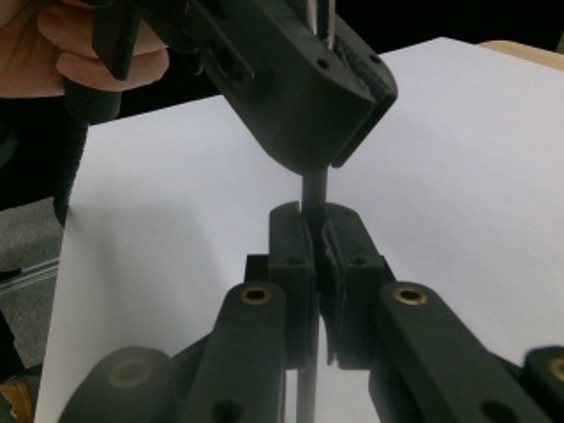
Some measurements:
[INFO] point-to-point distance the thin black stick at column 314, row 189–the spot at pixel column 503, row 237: 19 cm
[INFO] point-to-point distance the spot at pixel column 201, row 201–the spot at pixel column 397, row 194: 15 cm
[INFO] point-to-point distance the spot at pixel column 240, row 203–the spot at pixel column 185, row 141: 13 cm
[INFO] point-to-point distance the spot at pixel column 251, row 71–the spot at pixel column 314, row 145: 2 cm
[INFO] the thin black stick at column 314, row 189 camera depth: 9 cm
